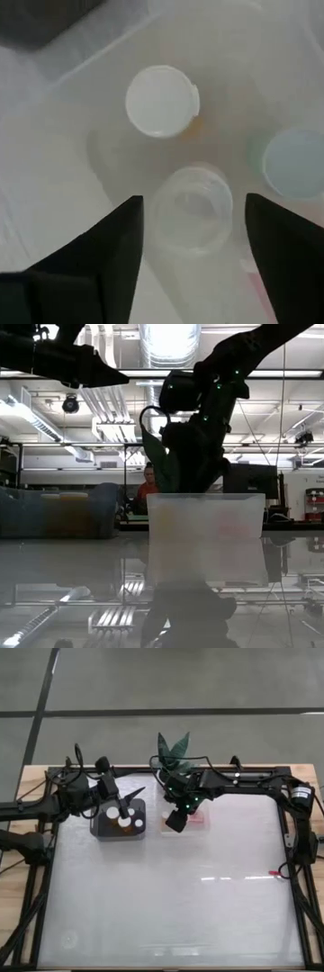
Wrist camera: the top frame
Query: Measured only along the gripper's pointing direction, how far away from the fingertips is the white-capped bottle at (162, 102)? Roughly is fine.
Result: Close to 16 mm.
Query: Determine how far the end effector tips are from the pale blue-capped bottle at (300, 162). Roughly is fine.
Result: Looks like 39 mm.
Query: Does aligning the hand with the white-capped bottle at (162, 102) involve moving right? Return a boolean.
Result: False
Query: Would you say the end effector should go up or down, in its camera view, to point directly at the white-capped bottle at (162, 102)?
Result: Looks like up.
